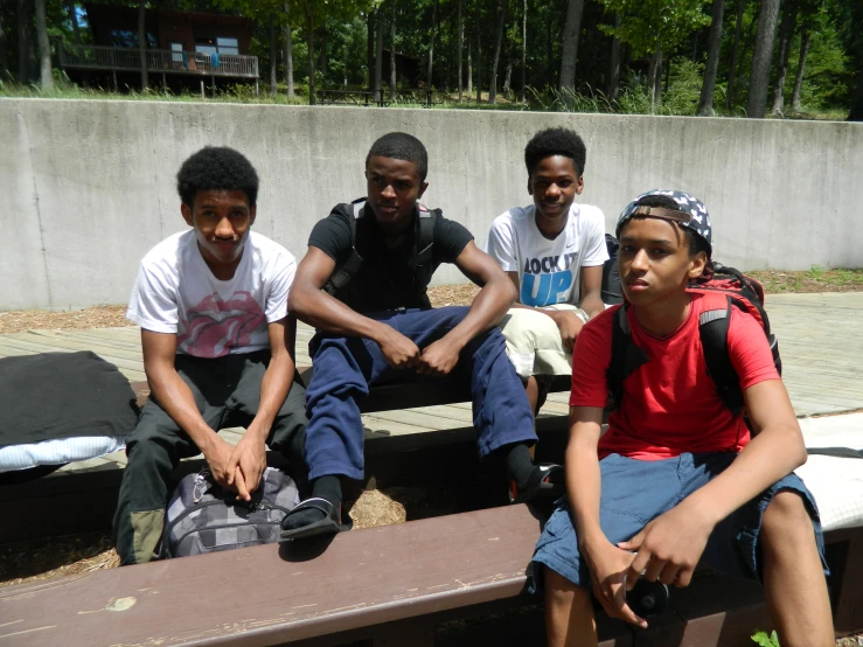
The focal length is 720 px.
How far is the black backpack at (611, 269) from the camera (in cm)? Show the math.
Endpoints: (611, 234), (611, 305)
Real span ≈ 37.5 cm
Span in the image = 305 - 234 = 71 px
Depth = focal length × real span / span in the image = 720 × 37.5 / 71 = 380.3 cm
